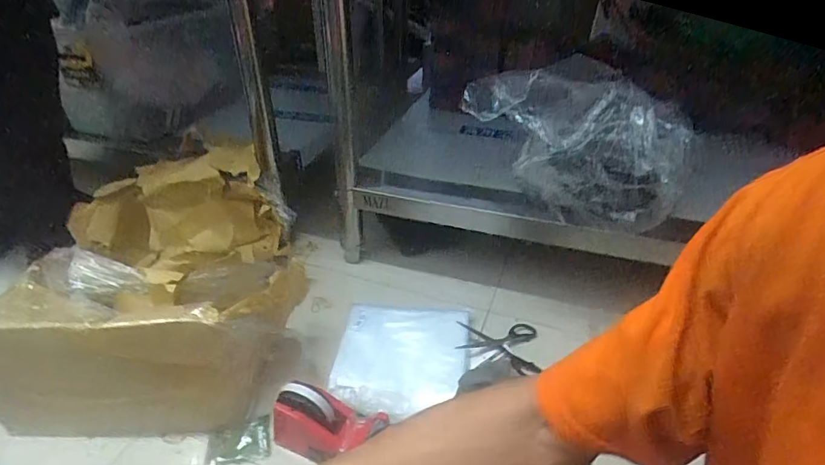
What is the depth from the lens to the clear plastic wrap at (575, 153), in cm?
67.9
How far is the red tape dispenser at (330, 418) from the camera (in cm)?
61.5
